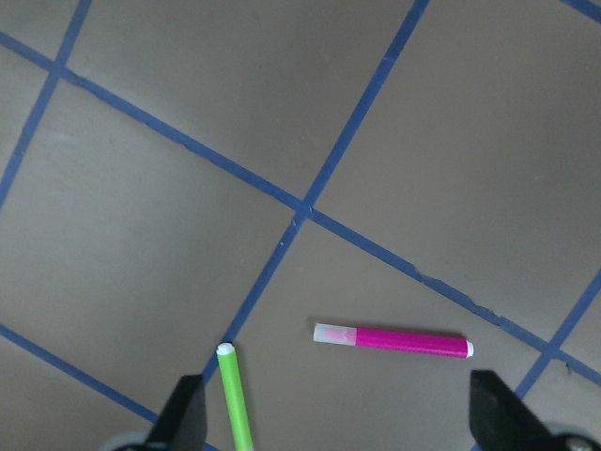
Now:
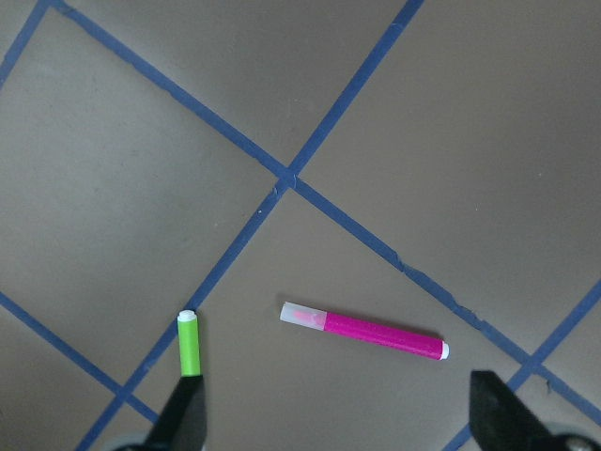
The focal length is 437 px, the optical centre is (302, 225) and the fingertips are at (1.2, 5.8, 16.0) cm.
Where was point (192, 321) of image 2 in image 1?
[230, 353]
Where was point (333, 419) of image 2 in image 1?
[374, 426]
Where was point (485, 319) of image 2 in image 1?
[502, 315]
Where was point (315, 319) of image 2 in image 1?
[347, 336]
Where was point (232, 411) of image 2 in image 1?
[278, 431]
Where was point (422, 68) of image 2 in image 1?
[417, 95]
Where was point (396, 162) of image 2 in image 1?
[403, 182]
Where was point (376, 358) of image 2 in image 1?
[406, 364]
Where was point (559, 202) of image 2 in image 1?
[557, 201]
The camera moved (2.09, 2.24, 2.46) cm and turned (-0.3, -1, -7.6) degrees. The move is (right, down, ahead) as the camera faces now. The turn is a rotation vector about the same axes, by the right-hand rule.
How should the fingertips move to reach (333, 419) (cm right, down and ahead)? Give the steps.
In image 1: (374, 426)
Lens distortion: small
Corrected for the turn = (374, 426) rotated by (0.3, 1, 7.6) degrees = (355, 432)
Parallax in x = 355 − 333 = 22 px
Pixels from centre = 355 − 302 = 53 px
Depth = (focal length × move right − pixels from centre × move ahead) / parallax = (437 × 2.09 − 53 × 2.46) / 22 = (913.33 − 130.38) / 22 = 782.95 / 22 = 35.6 cm
Right of the camera = (x − centre x) × depth / focal length = (333 − 302) × 35.6 / 437 = 2.5 cm
Down from the camera = (y − centre y) × depth / focal length = (419 − 225) × 35.6 / 437 = 15.8 cm
Offset = (right, down, depth) − fingertips = (2.5, 15.8, 35.6) − (1.2, 5.8, 16.0) = (1.3, 10.0, 19.6) cm
If I closed now, would that point be between the fingertips? no
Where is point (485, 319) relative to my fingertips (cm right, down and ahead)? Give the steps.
In image 1: (502, 315)
Lens distortion: small
Corrected for the turn = (502, 315) rotated by (0.3, 1, 7.6) degrees = (497, 340)
Parallax in y = 340 − 319 = 21 px
Pixels from centre = 340 − 225 = 115 px
Depth = (focal length × move down − pixels from centre × move ahead) / parallax = (437 × 2.24 − 115 × 2.46) / 21 = (978.88 − 282.9) / 21 = 695.98 / 21 = 33.1 cm
Right of the camera = (x − centre x) × depth / focal length = (485 − 302) × 33.1 / 437 = 13.9 cm
Down from the camera = (y − centre y) × depth / focal length = (319 − 225) × 33.1 / 437 = 7.1 cm
Offset = (right, down, depth) − fingertips = (13.9, 7.1, 33.1) − (1.2, 5.8, 16.0) = (12.7, 1.3, 17.1) cm
If I closed now, would that point be between the fingertips? no
